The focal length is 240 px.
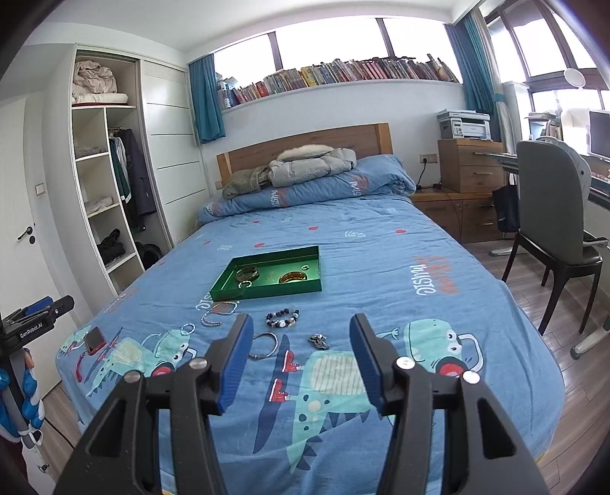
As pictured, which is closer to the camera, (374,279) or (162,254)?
(374,279)

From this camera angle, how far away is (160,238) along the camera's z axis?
1685 millimetres

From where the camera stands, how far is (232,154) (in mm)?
1983

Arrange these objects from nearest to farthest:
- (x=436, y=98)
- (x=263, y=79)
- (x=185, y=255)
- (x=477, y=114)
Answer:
(x=185, y=255), (x=477, y=114), (x=436, y=98), (x=263, y=79)

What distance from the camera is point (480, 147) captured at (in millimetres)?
1258

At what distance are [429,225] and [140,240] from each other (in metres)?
2.101

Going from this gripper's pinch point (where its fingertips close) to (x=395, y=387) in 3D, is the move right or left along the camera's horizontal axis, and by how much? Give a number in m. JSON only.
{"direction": "right", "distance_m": 0.032}

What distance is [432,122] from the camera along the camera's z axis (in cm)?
158.8

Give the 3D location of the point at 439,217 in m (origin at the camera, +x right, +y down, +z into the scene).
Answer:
(1.050, -0.296, 1.557)

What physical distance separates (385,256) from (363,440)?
0.538 meters

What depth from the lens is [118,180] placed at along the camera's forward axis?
1222 mm

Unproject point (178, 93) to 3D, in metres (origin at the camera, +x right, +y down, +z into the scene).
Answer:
(-1.197, -1.574, 1.621)

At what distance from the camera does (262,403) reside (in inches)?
12.28

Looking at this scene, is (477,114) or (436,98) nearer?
(477,114)

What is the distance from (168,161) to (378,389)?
210.9 centimetres

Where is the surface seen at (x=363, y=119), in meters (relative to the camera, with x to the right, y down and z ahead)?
(0.524, -1.171, 1.707)

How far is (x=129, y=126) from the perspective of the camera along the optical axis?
129.7 cm

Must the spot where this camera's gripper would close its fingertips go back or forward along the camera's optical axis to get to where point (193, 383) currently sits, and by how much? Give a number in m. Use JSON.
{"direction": "back", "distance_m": 0.066}

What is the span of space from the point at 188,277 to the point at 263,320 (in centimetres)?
45.5

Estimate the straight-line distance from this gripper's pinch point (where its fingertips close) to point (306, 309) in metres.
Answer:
0.393

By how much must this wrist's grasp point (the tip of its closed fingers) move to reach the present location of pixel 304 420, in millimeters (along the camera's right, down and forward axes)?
(3, 200, 148)

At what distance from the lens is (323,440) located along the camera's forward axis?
0.773 ft

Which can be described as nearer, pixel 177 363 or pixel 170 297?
pixel 177 363

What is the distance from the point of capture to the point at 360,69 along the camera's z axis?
151.5 centimetres

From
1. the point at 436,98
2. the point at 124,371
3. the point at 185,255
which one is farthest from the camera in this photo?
the point at 436,98

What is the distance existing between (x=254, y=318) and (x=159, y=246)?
165.6cm

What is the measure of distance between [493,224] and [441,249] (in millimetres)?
1436
